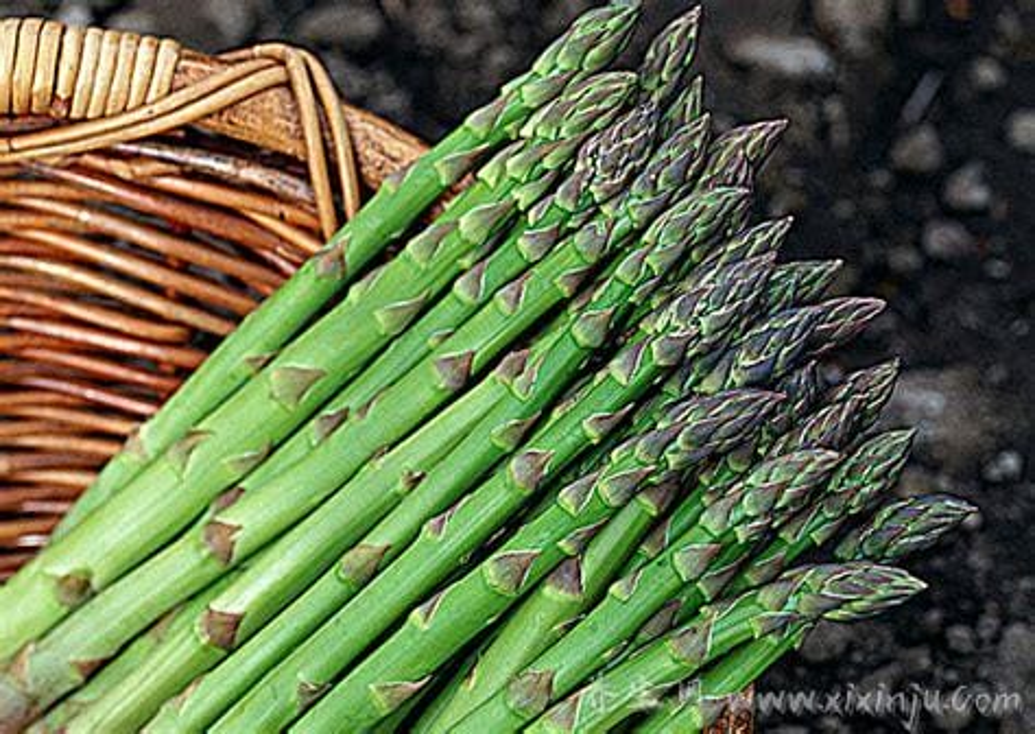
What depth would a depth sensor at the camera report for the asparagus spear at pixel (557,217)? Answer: 60.6 centimeters.
